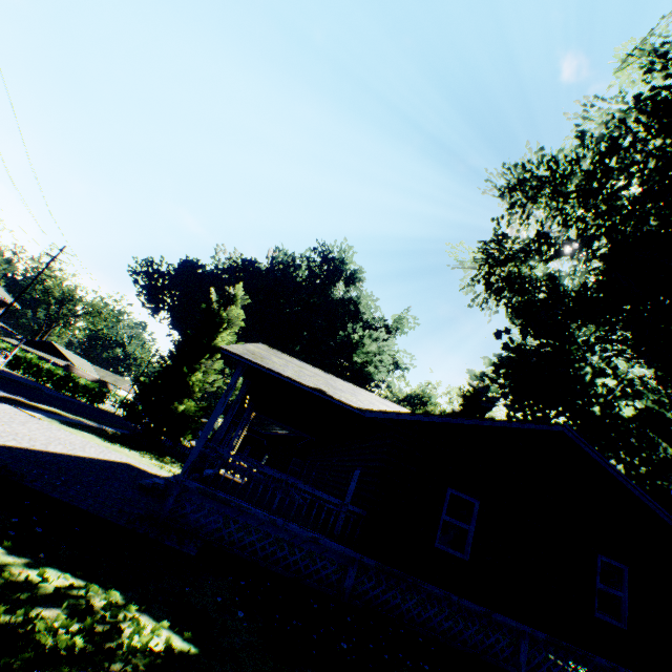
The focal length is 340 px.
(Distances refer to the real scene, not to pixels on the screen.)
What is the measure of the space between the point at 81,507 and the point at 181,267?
46.0 meters

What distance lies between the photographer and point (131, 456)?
17000mm

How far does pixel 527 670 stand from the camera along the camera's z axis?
8734mm

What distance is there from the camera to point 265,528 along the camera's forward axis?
8688 mm

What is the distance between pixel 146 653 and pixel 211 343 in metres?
23.7

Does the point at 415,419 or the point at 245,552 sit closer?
the point at 245,552

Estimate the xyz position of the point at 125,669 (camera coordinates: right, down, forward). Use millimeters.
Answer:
(-2005, 3174, 3199)

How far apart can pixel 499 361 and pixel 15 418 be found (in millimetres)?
22843

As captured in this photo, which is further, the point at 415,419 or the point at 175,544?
the point at 415,419

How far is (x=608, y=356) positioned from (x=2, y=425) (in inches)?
853

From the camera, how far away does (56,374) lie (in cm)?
5034

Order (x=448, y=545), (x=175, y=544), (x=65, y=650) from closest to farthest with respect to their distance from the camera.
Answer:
(x=65, y=650), (x=175, y=544), (x=448, y=545)

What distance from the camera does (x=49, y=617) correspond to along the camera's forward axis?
3.52m

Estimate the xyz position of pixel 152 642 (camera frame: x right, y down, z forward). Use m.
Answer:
(-2.09, 3.50, 3.84)

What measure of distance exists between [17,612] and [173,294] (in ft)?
172

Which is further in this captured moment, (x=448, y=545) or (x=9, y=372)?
(x=9, y=372)

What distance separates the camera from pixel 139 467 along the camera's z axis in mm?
14531

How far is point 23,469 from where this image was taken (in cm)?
774

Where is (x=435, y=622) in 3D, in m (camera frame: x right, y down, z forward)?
(2.57, 7.40, 8.70)

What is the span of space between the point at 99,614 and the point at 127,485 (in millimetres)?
7735

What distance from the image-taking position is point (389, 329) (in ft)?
195

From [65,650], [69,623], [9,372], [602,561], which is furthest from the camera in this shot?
[9,372]

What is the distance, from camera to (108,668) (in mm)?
3174
